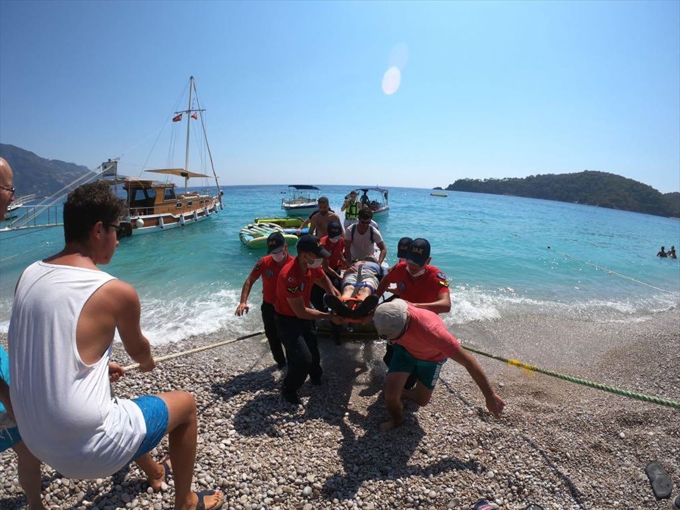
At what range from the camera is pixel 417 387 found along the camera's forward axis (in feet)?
14.7

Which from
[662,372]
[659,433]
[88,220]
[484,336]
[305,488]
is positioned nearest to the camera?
[88,220]

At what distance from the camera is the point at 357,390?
4996mm

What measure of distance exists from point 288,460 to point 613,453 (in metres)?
3.71

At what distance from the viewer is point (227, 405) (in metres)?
4.43

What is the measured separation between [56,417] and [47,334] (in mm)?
402

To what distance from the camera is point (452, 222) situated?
36531mm

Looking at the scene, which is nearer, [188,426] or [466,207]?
[188,426]

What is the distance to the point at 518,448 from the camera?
380 centimetres

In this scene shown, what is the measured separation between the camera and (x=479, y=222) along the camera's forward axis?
124 ft

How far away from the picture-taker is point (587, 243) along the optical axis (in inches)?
1056

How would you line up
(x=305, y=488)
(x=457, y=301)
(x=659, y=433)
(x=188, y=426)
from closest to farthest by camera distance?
(x=188, y=426) < (x=305, y=488) < (x=659, y=433) < (x=457, y=301)

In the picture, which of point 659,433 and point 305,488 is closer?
point 305,488

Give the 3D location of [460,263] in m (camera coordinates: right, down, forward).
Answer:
(5.81, 0.39, 15.85)

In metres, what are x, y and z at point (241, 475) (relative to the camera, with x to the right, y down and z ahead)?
(-0.98, 2.20, 3.29)

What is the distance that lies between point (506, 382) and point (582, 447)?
61.7 inches

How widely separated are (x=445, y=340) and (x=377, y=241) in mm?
3866

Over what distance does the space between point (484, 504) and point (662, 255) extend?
25845mm

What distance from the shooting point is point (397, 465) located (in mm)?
3539

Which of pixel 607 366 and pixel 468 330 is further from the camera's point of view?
pixel 468 330

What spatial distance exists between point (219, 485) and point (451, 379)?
370 centimetres

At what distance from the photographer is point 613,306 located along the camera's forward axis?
10211 millimetres

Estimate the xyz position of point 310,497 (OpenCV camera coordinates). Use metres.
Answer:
(-0.28, 2.30, 3.13)
